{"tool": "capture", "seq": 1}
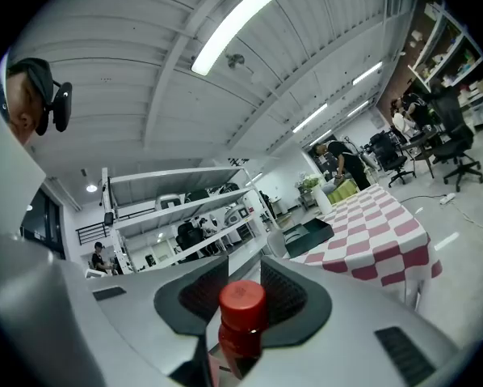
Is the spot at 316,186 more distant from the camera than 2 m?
no
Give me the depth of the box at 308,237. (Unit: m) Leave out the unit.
0.53
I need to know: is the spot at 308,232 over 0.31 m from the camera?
yes
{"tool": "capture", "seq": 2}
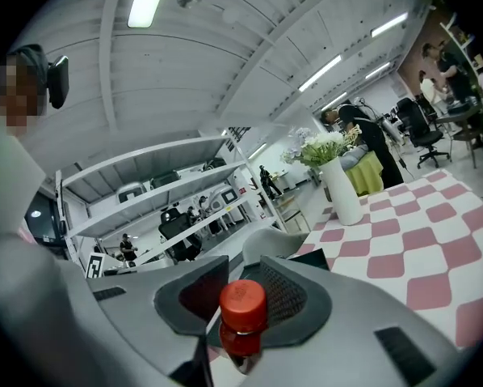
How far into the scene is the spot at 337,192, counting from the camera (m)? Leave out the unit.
0.36
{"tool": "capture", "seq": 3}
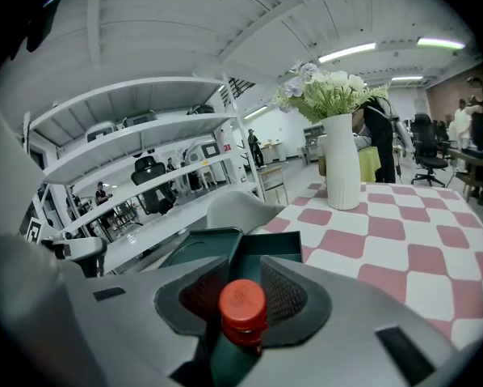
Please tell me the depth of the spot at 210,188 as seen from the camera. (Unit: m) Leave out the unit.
4.32
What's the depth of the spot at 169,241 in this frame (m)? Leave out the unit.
1.30
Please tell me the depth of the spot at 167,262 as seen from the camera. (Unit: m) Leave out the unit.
0.20
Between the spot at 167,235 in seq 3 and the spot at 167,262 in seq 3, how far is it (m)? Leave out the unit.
0.81
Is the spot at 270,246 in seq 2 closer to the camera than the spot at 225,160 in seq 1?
yes
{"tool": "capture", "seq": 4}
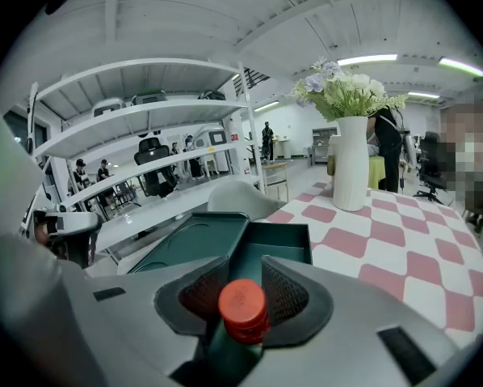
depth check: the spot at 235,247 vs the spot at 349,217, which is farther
spot at 349,217
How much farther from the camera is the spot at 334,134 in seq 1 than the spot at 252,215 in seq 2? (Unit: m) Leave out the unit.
2.27
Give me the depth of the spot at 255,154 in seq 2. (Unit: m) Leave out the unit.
5.67
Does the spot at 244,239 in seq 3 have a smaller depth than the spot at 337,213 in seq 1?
yes
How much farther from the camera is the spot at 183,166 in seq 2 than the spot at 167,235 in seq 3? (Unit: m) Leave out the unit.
0.87
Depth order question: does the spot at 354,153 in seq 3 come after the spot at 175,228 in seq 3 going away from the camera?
no
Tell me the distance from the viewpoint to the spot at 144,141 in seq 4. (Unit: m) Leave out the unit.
1.41
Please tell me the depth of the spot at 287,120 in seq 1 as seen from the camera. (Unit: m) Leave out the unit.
3.35
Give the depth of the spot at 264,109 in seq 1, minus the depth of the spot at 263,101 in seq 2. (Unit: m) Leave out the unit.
-0.49
